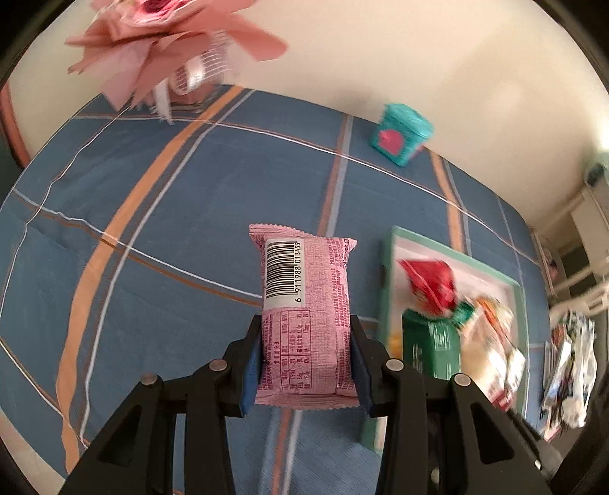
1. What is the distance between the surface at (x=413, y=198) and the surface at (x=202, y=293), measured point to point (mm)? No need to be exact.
Best guess: 312 mm.
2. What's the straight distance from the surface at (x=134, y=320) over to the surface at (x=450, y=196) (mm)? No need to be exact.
Best guess: 491 mm.
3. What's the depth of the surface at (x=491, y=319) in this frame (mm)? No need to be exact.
I'd estimate 208 mm.
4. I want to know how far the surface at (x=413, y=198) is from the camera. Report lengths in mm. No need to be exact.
Depth: 318 mm.
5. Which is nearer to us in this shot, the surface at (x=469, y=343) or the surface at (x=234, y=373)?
The surface at (x=234, y=373), I think.
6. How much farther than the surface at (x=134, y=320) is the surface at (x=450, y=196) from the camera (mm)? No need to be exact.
Approximately 183 mm.
